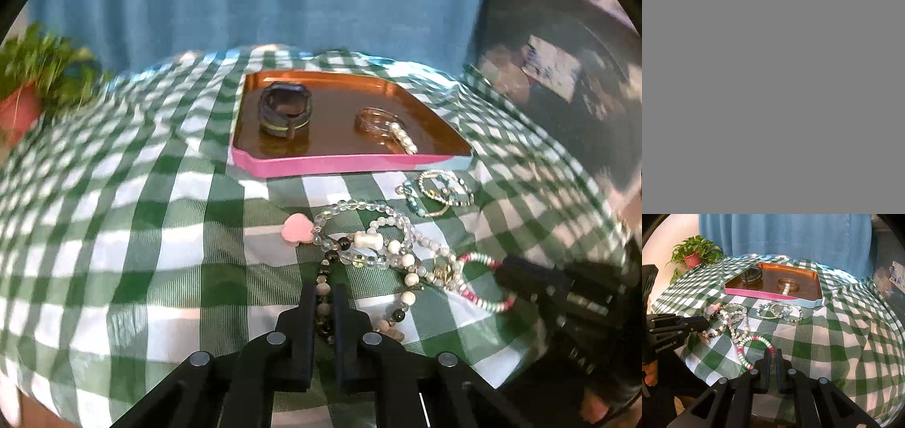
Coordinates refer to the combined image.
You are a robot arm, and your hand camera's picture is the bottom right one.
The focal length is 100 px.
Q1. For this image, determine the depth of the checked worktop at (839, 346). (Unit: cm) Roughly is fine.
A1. 13

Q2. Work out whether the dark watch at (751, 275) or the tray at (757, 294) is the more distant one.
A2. dark watch

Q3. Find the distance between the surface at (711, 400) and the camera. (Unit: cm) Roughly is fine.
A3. 4

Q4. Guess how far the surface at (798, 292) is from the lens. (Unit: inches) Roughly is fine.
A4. 10

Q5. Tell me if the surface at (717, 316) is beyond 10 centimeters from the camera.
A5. yes

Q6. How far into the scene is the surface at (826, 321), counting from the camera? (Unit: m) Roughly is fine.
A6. 0.16

